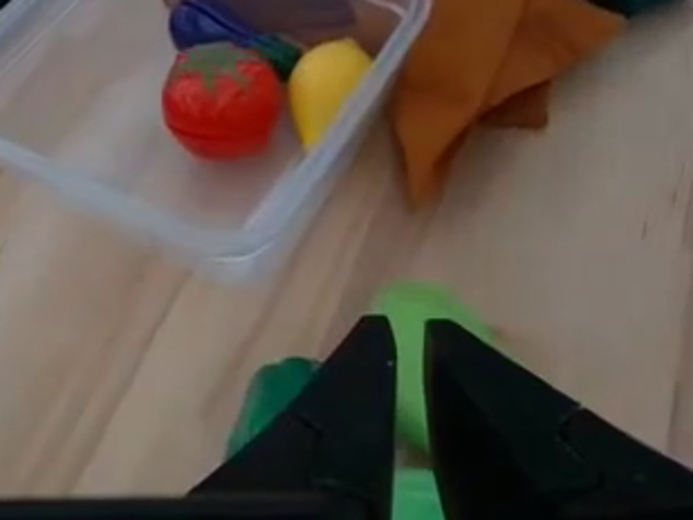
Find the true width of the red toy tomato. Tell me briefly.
The red toy tomato: about 5.3cm.
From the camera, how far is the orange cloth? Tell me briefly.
Maybe 33.3cm.
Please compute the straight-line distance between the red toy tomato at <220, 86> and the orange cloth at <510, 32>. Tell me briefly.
~13.4cm
